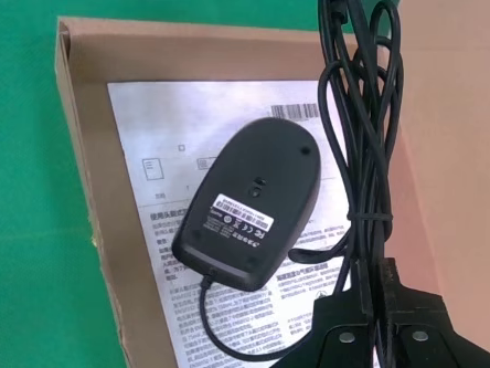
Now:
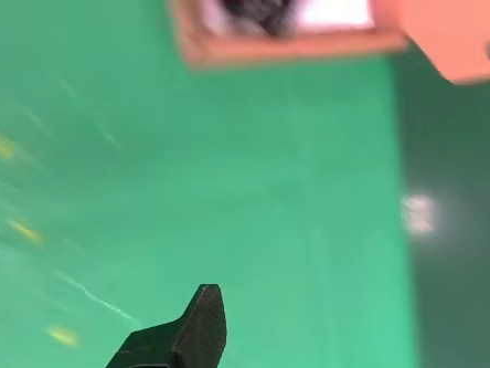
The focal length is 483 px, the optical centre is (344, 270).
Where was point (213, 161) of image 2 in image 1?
out of view
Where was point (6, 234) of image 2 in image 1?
out of view
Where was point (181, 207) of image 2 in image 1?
out of view
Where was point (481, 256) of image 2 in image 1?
out of view
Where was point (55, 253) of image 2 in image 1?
out of view
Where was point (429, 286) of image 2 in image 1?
out of view
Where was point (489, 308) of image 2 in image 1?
out of view
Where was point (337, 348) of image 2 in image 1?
out of view
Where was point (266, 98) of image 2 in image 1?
out of view
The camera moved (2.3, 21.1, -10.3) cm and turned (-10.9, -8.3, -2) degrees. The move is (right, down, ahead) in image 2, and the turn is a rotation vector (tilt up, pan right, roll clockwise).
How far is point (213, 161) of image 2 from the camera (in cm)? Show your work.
Match in image 1: out of view, so can't triangulate
Estimated depth: about 38.2 cm
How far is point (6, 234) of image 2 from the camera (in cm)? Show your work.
Match in image 1: out of view, so can't triangulate
Estimated depth: about 32.6 cm
